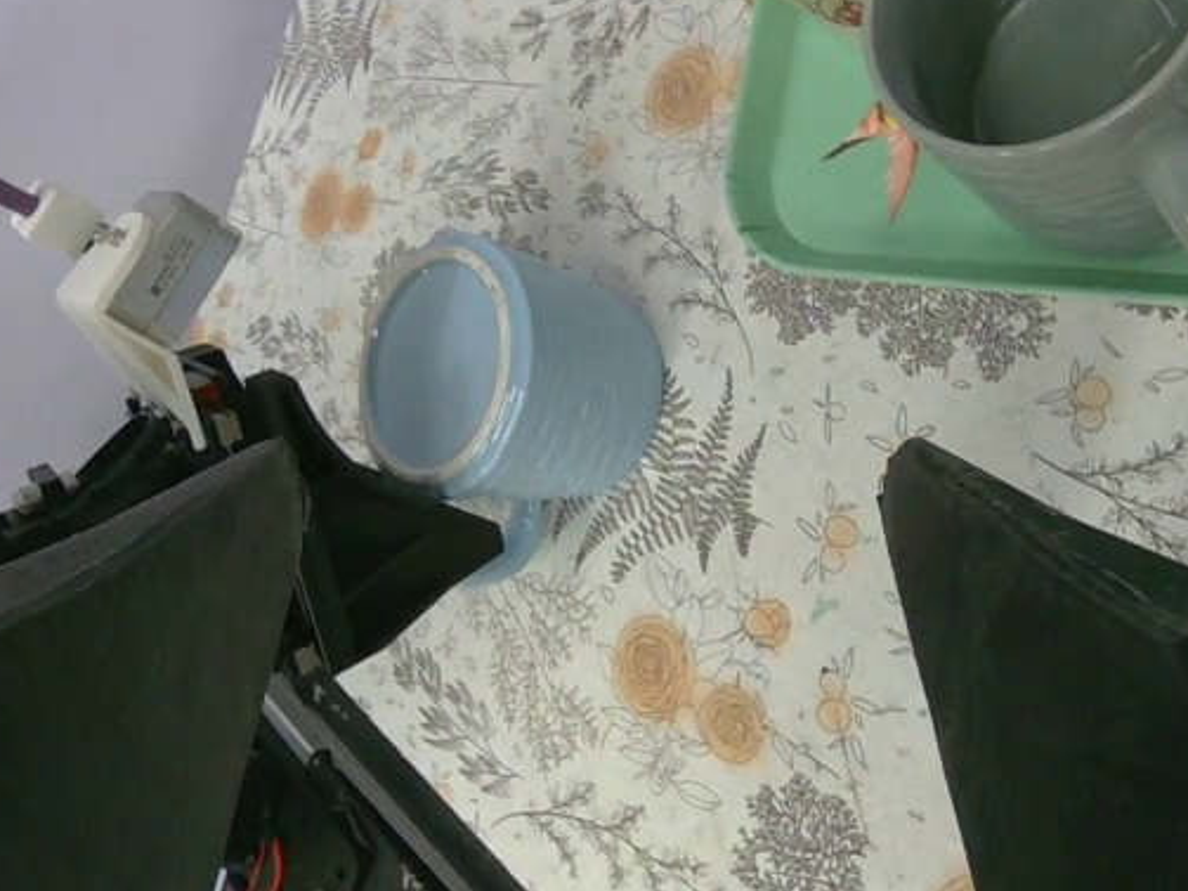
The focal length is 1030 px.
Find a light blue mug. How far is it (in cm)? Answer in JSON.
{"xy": [513, 355], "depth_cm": 35.6}
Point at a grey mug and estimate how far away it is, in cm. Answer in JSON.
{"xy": [1097, 17], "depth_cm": 31.4}
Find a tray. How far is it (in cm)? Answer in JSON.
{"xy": [811, 220], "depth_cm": 37.8}
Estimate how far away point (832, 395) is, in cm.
36.4
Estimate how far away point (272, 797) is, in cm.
53.2
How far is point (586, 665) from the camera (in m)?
0.421
